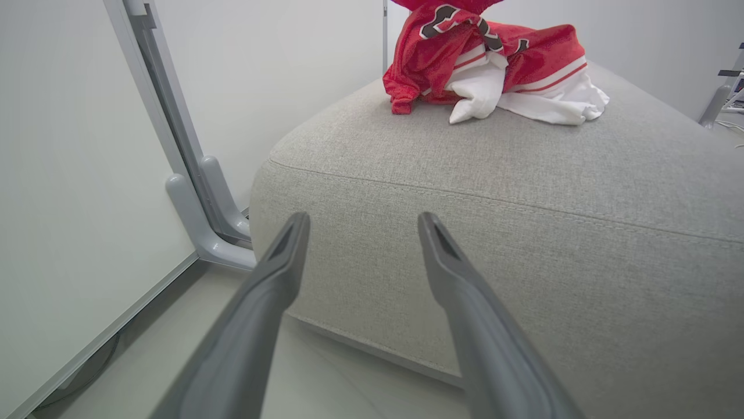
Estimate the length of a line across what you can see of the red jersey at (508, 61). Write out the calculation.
True size ≈ 20.8 cm
Opposite edges: (393, 61), (586, 62)
Size in pixels = sqrt((586 - 393)^2 + (62 - 61)^2) = 193 px
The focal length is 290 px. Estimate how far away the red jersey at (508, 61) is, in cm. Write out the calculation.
Distance = focal length * true size / size in pixels = 290 * 20.8 / 193 = 31.3 cm
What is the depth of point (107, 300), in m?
0.431
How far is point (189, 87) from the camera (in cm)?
50.9
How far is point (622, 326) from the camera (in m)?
0.214
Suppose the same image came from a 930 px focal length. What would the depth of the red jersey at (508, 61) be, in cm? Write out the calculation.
Distance = focal length * true size / size in pixels = 930 * 20.8 / 193 = 100.2 cm
